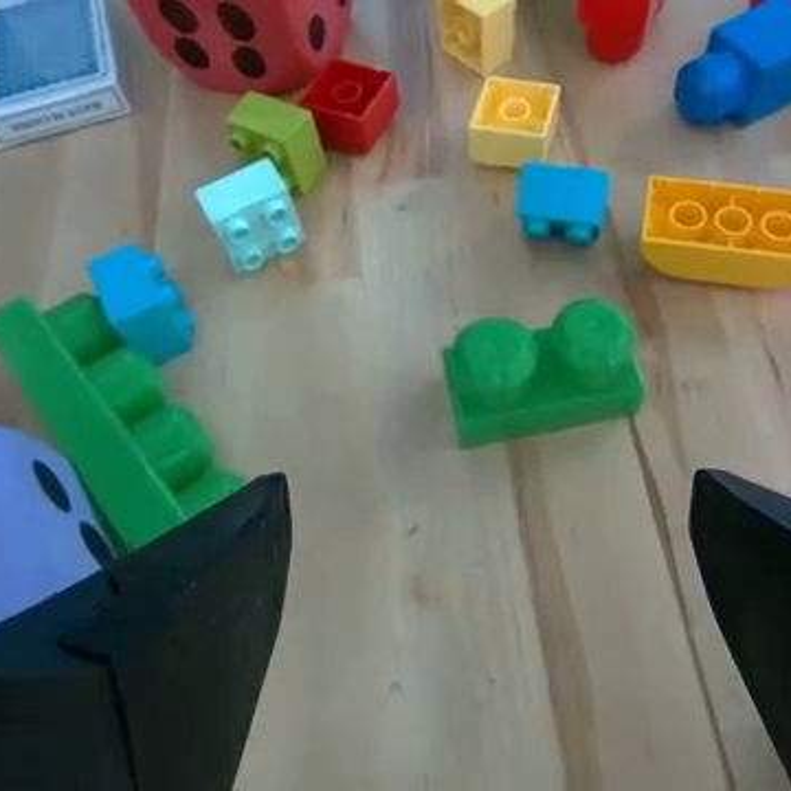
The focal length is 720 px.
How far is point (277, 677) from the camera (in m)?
0.217
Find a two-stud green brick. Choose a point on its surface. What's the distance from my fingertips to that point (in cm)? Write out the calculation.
Where the fingertips would meet: pixel (511, 518), depth ≈ 10.9 cm
Two-stud green brick: pixel (541, 376), depth ≈ 23.1 cm
Ahead = object depth − fingertip depth = 23.1 − 10.9 = 12.2 cm
Right of the fingertips ≈ 2.2 cm
Down from the fingertips ≈ -2.5 cm
Total distance = √(ahead² + right² + down²) = √(12.2² + 2.2² + (-2.5)²) = 12.6 cm
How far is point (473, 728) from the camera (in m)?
0.206
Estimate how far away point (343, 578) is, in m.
0.230
